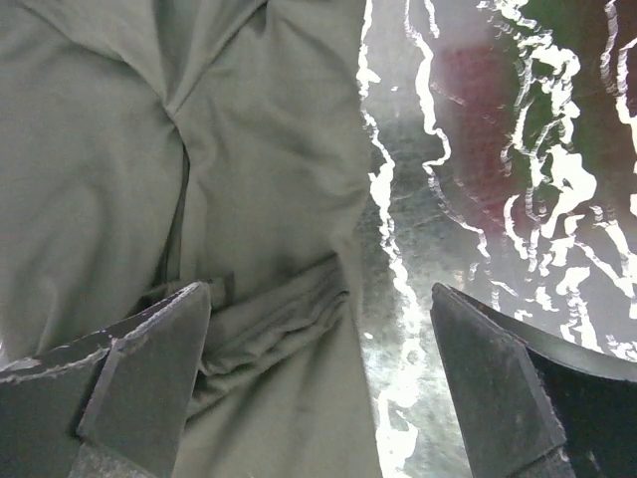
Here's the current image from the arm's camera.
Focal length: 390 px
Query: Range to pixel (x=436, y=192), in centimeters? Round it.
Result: 24
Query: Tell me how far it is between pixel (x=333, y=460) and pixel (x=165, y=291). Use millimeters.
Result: 132
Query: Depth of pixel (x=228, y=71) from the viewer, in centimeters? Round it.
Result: 23
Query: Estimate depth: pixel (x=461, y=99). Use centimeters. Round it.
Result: 25
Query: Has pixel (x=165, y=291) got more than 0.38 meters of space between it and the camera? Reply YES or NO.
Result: NO
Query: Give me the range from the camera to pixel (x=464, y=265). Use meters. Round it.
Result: 0.24
